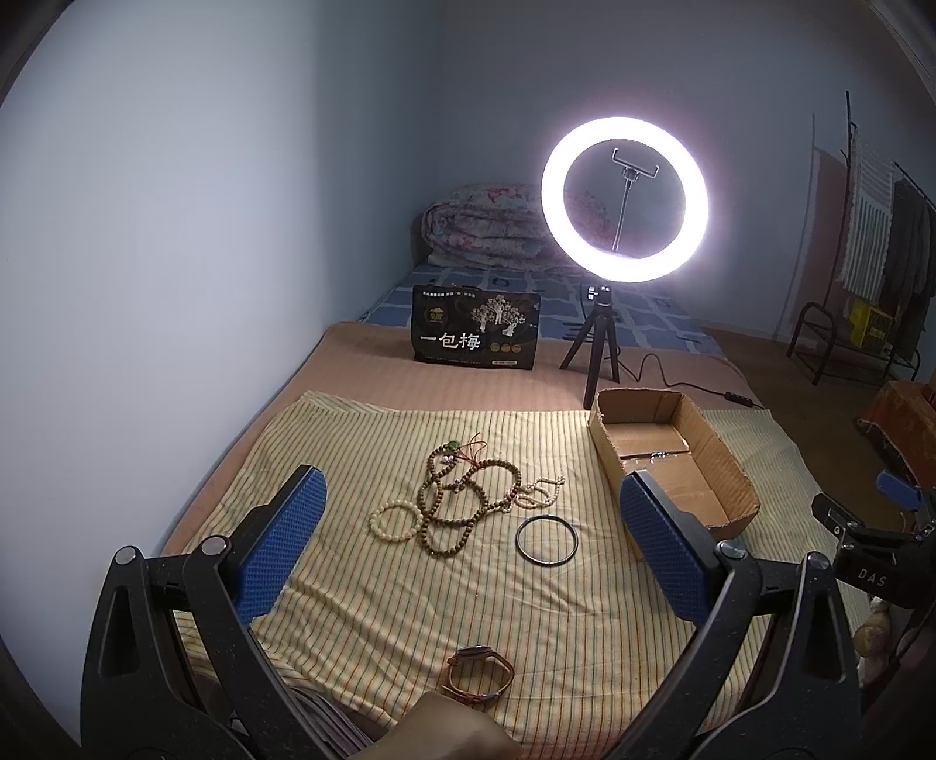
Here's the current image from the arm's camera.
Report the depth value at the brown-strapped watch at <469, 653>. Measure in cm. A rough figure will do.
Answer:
24
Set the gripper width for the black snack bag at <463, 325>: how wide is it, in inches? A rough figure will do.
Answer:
6
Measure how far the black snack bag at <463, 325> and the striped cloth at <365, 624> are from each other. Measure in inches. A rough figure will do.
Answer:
20
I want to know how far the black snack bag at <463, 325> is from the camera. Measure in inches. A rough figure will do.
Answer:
26
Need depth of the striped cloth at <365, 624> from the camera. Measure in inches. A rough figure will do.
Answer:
11
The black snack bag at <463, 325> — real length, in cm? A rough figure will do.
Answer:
23
